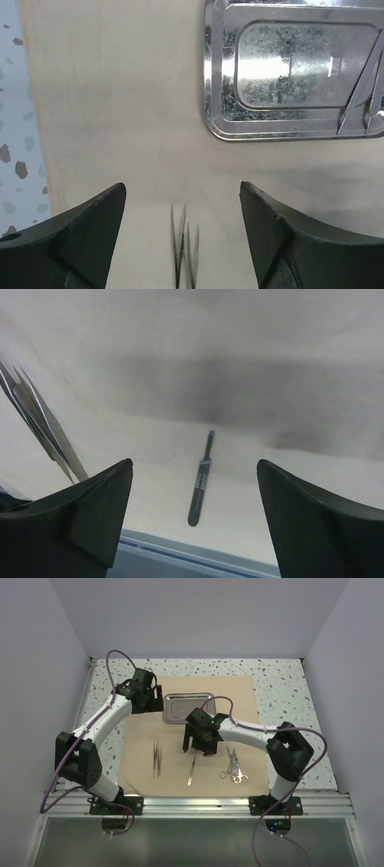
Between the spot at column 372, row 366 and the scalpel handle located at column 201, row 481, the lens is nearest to the spot at column 372, row 366.
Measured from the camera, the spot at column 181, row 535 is 284 millimeters away.
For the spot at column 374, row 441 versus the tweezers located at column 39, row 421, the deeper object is the tweezers located at column 39, row 421.
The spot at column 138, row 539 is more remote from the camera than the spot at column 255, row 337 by 205 millimeters.
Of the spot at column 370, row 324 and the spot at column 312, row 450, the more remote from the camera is the spot at column 312, row 450.
